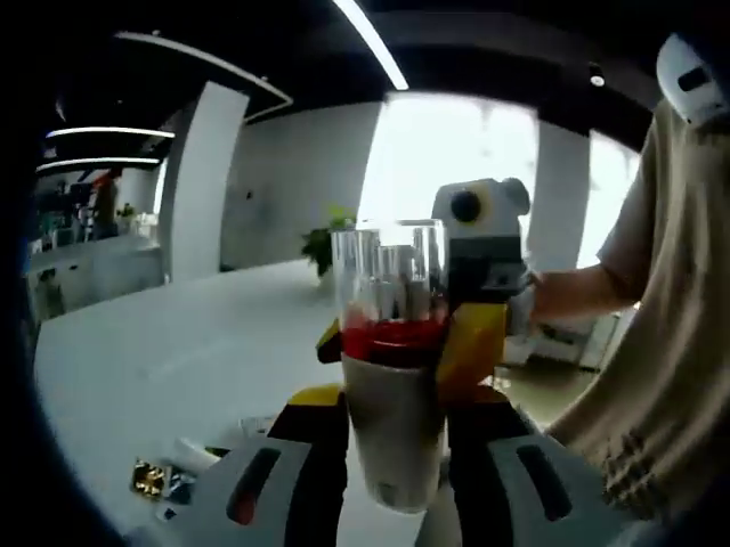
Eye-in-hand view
<question>What's the depth to the skincare bottle seen at (394,429), in centimetres? Format: JSON</question>
<answer>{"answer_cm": 8}</answer>
<question>How far does the camera sit from the point at (430,480), in centimetres? Format: JSON</question>
<answer>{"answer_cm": 9}</answer>
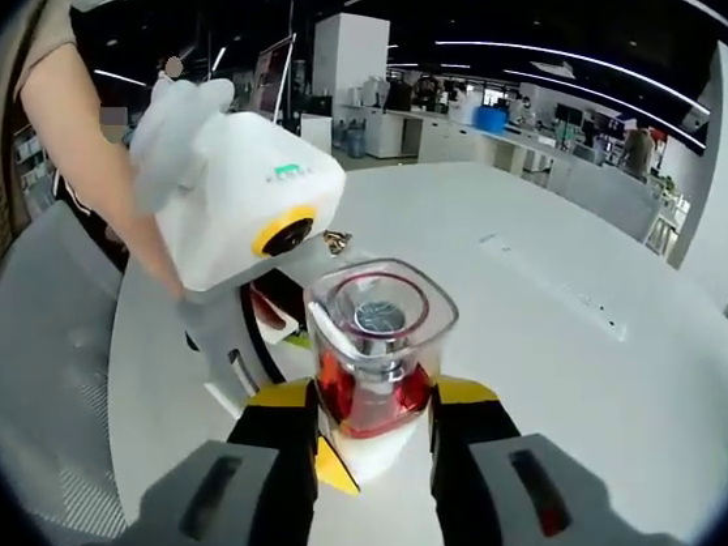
<question>What's the depth to the point at (492,119), in centimetres? Format: JSON</question>
<answer>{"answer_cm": 220}</answer>
<question>How far does the camera sit from the point at (356,88), in centimetres? Format: JSON</question>
<answer>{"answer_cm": 367}</answer>
